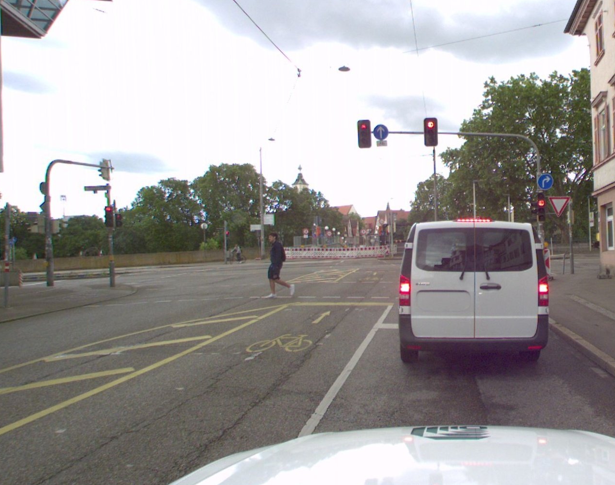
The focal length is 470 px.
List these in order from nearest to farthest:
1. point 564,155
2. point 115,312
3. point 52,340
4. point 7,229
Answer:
point 52,340 < point 115,312 < point 7,229 < point 564,155

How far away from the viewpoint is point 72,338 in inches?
382

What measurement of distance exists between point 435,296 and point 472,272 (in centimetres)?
52

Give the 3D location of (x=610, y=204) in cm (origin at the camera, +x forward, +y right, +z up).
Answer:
(1562, 1158, 148)

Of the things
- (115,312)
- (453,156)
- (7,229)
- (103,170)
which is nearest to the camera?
(115,312)

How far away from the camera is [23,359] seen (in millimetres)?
8105

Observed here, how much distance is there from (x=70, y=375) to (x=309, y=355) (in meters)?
2.83

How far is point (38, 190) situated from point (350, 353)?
73.1ft

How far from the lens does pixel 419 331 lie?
5.42 metres

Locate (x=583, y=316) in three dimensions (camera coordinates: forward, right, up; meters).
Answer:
(7.98, 5.30, -1.43)

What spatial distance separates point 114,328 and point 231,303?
3.13 meters

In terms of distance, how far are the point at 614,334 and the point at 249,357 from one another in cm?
554

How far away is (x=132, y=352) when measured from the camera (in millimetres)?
7941

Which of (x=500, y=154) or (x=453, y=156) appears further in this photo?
(x=453, y=156)

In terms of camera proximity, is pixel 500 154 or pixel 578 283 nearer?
pixel 578 283

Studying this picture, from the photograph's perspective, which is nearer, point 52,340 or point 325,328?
point 325,328

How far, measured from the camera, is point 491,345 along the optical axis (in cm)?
507

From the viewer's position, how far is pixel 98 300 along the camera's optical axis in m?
17.5

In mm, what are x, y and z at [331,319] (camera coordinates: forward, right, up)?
(10014, 607, -1587)

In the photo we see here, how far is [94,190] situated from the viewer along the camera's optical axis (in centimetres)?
2112

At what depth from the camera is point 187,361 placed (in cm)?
710

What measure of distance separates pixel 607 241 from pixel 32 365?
17639 mm

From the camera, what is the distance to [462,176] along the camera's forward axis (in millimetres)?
41513
